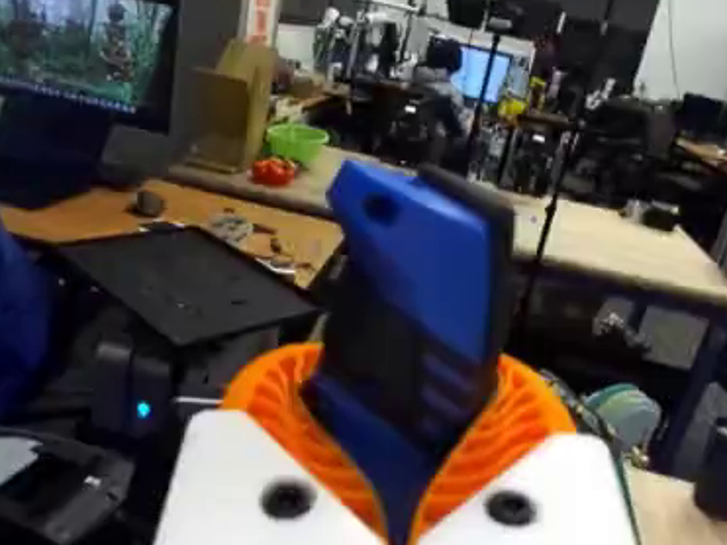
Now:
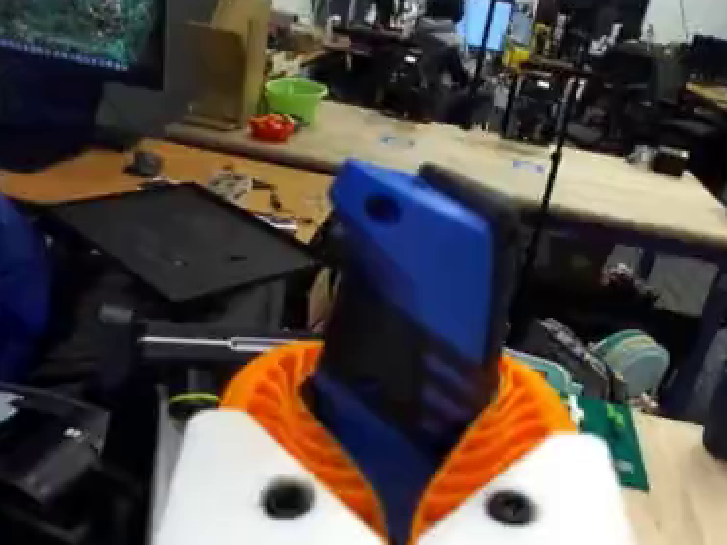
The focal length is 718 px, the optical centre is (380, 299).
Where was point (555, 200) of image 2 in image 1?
[549, 251]
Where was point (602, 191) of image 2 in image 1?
[595, 242]
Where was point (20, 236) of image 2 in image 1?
[22, 272]
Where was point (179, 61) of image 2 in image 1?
[184, 105]
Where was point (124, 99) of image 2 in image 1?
[130, 140]
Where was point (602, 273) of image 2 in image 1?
[594, 323]
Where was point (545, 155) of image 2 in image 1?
[540, 206]
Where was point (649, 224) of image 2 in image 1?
[640, 277]
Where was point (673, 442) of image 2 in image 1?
[664, 497]
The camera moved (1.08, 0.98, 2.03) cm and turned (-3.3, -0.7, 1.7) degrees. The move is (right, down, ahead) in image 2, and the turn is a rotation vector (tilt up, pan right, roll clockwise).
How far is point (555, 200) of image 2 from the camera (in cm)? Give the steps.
Match in image 1: (549, 251)
Lens distortion: small
Without the rotation = (549, 251) rotated by (3.3, 0.7, -1.7) degrees = (557, 204)
Disparity in y = 204 - 200 = 4 px, too small to triangulate
Depth ≈ 210.0 cm
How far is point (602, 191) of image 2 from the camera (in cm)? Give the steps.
Match in image 1: (595, 242)
Lens distortion: small
Without the rotation = (595, 242) rotated by (3.3, 0.7, -1.7) degrees = (604, 193)
Disparity in x = 604 - 602 = 2 px, too small to triangulate
Depth ≈ 229.0 cm
